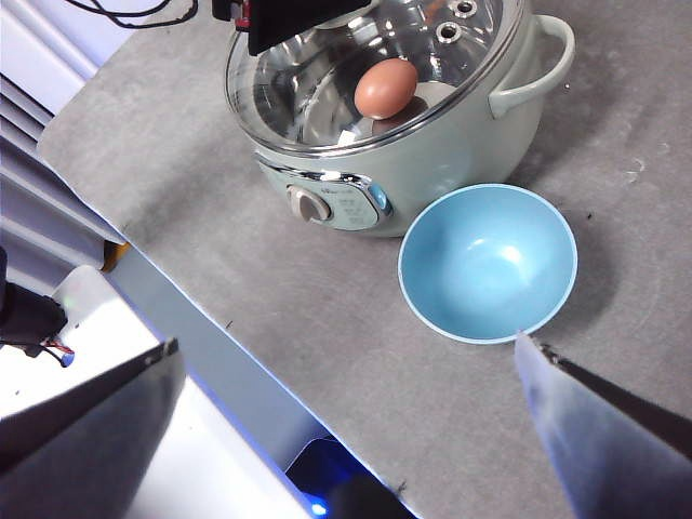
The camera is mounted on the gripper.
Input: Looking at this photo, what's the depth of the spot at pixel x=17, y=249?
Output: Somewhere near 146.9cm.
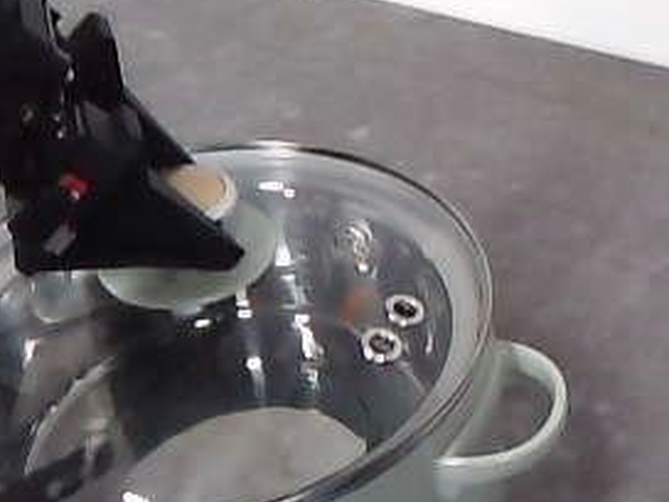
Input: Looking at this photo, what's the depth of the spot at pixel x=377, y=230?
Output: Somewhere near 50.4cm.
